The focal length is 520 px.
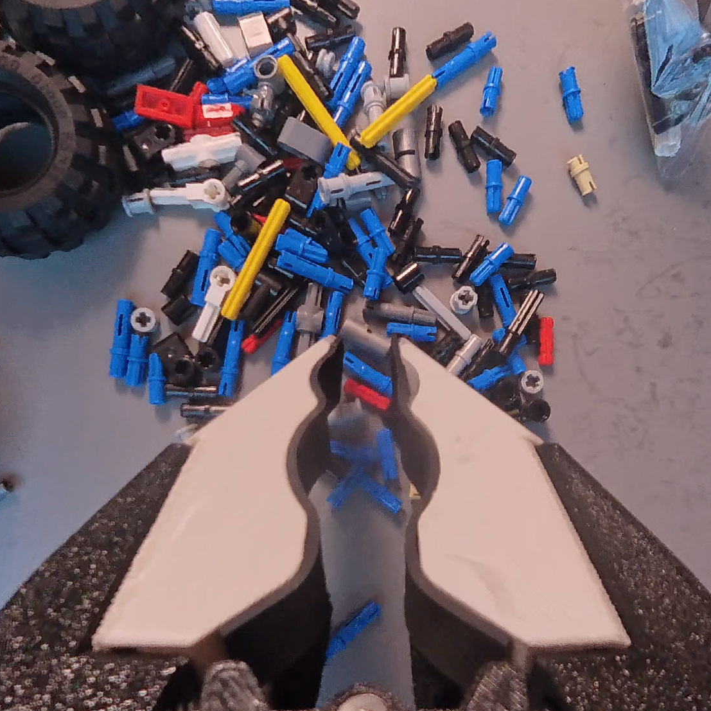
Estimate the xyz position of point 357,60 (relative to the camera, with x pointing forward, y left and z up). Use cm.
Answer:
(17.4, -0.1, 9.3)

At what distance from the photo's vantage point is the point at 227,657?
0.061m

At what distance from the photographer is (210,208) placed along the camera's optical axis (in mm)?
169

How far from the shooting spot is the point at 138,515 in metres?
0.081

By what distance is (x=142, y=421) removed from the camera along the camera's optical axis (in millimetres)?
164

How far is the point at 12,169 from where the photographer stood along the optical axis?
0.167 metres

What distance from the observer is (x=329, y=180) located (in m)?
0.157

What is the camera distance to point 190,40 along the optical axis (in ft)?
0.551

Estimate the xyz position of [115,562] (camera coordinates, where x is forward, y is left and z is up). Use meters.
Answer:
(0.073, 0.034, -0.030)

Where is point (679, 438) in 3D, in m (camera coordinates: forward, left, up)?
(0.165, -0.108, -0.028)

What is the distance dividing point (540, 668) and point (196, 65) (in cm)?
18.4

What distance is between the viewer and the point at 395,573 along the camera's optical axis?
0.522ft

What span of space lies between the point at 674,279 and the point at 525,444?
11.6cm

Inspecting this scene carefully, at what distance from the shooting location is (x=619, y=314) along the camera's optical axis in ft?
0.558
